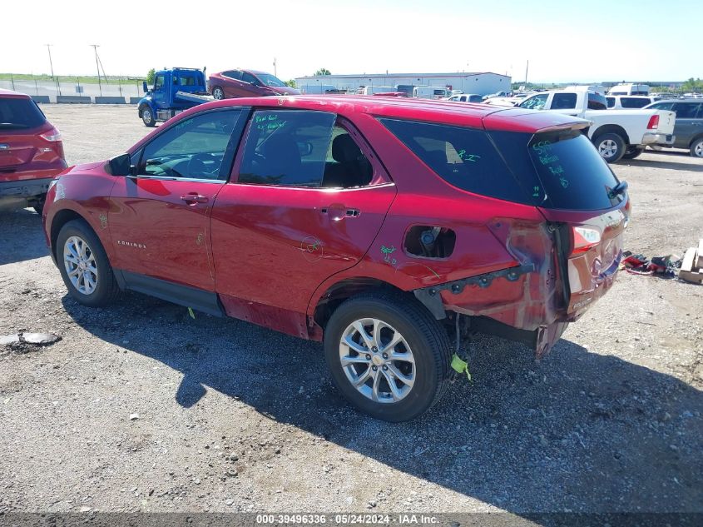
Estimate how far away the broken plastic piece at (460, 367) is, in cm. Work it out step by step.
Edges: (453, 354), (470, 381)
Actual size ≈ 19.0 cm
Apparent size = √((470 − 453)² + (381 − 354)²) = 32 px
Focal length ≈ 550 px
Depth = focal length × actual size ÷ apparent size = 550 × 19.0 ÷ 32 = 326.6 cm
